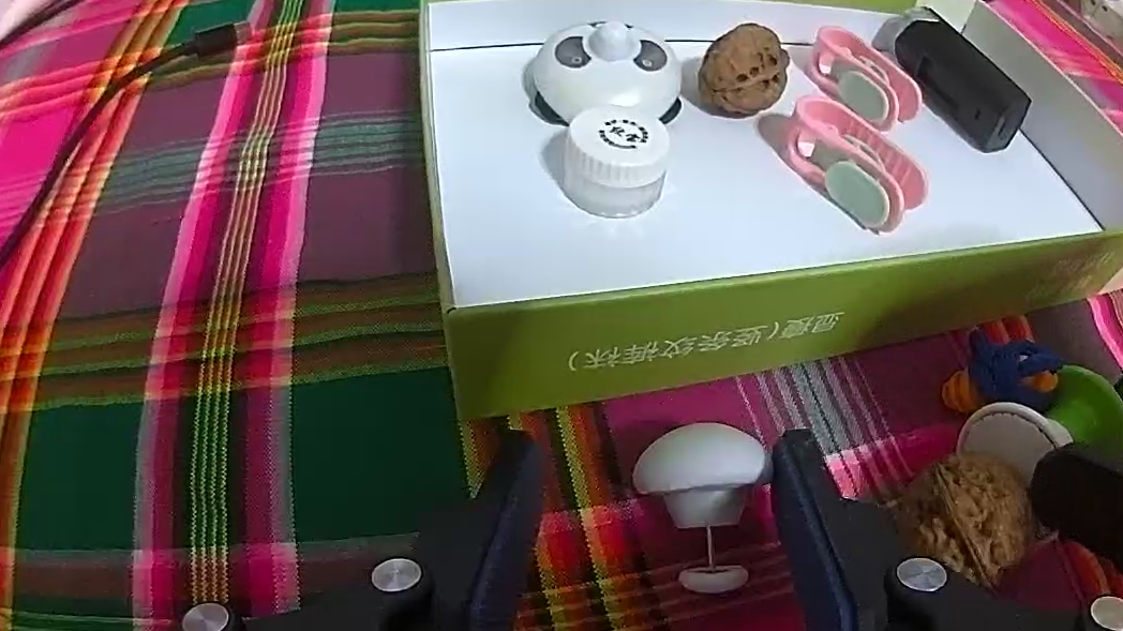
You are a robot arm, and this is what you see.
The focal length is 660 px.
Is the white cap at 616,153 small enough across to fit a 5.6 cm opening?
Yes.

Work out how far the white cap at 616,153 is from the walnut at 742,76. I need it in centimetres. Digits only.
6.0

